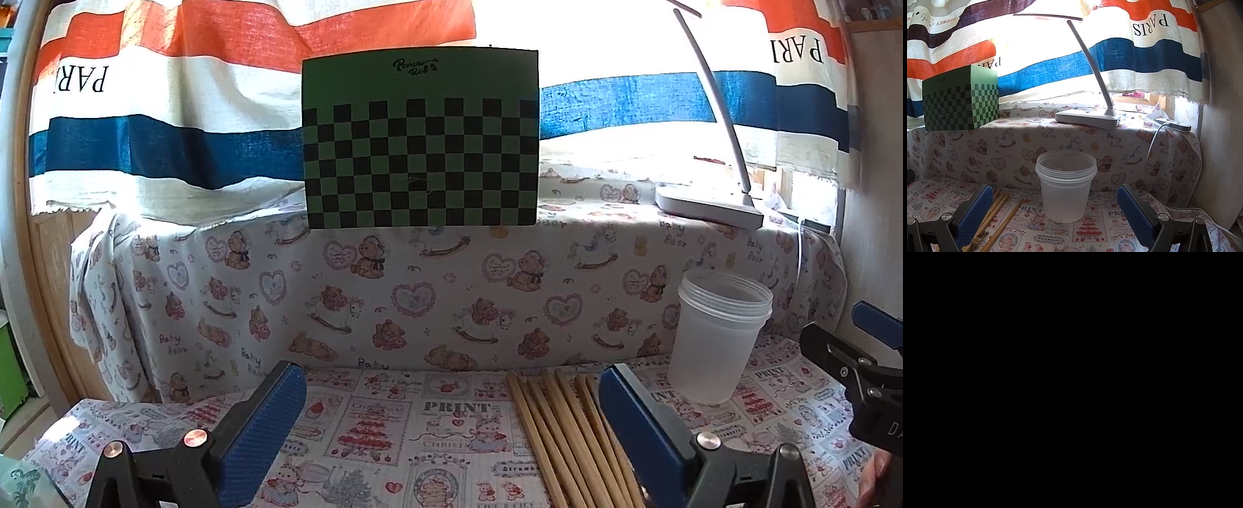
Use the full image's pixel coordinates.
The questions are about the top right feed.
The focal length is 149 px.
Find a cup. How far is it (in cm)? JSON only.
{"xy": [1066, 187], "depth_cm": 19.9}
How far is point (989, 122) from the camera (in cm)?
33.1
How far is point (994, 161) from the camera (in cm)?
30.7
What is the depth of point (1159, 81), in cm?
24.4
